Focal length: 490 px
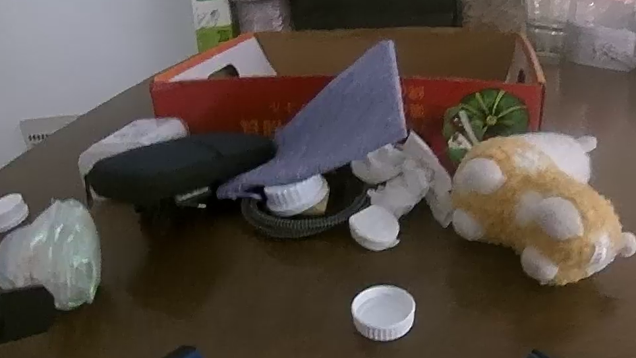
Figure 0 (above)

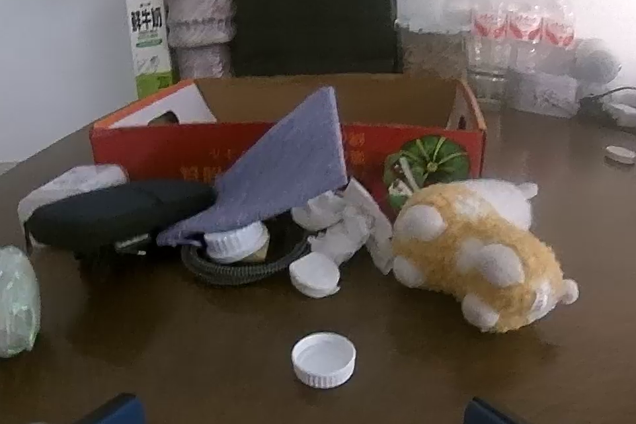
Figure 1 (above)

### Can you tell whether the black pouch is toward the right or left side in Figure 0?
left

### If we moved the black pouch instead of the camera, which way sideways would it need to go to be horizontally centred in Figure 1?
right

